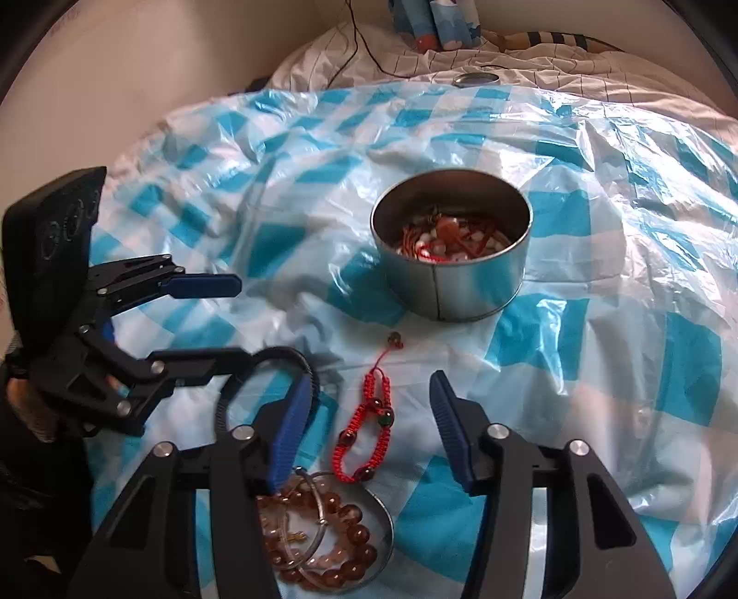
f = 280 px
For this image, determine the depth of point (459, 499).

The depth is 105 millimetres.

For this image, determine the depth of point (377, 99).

The depth is 456 millimetres.

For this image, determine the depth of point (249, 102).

The depth is 421 millimetres.

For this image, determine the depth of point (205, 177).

The depth is 353 millimetres.

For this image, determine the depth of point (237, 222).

The depth is 310 millimetres.

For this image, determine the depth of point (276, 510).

The depth is 122 millimetres.

